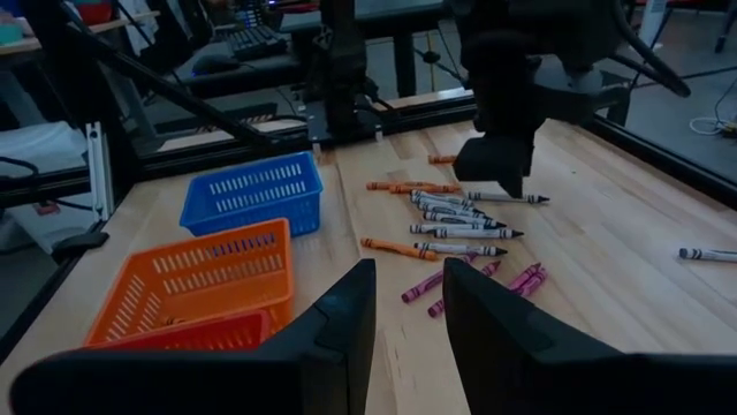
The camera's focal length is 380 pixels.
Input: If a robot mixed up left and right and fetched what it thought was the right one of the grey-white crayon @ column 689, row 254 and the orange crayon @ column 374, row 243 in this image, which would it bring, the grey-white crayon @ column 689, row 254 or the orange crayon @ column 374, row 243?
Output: The orange crayon
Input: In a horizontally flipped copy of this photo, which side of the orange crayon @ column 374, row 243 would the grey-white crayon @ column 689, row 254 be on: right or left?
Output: Left
